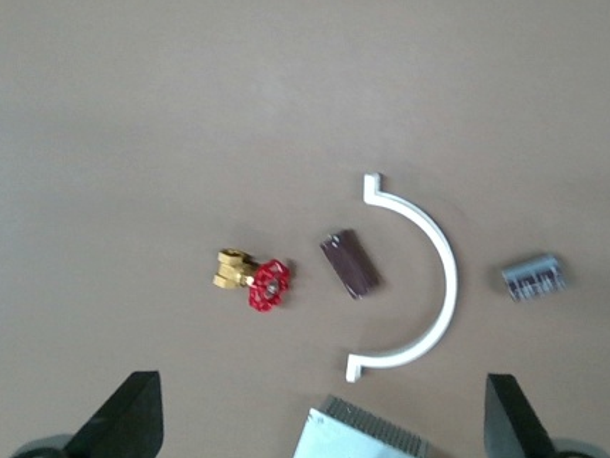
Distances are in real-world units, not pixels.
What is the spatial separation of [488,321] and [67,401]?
495 mm

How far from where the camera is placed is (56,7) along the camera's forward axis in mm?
604

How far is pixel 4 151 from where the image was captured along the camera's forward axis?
2.150ft

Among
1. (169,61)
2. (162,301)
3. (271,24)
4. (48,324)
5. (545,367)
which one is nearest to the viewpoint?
(545,367)

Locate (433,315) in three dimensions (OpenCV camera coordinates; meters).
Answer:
(0.122, 0.082, 0.517)

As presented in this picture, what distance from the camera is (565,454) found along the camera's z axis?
10.7 cm

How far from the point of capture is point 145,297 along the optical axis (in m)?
0.623

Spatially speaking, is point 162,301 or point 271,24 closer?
point 271,24

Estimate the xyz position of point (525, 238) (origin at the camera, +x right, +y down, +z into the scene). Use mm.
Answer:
(198, 9, 477)

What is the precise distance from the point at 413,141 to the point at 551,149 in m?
0.121

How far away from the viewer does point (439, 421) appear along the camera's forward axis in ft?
1.742

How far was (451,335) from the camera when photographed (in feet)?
1.684

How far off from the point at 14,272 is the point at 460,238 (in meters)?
0.515

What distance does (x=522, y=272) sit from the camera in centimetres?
45.8

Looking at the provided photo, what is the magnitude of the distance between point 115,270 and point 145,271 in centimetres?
3.8

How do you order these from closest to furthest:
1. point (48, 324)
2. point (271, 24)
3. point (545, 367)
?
1. point (545, 367)
2. point (271, 24)
3. point (48, 324)

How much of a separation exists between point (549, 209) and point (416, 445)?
257 millimetres

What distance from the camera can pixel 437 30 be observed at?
474 mm

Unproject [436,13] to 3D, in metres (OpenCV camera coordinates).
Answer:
(0.117, -0.193, 0.472)

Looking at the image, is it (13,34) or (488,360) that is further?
(13,34)

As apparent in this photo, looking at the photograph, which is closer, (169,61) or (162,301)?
(169,61)

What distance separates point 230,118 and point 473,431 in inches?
15.19

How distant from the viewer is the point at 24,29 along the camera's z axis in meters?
0.621
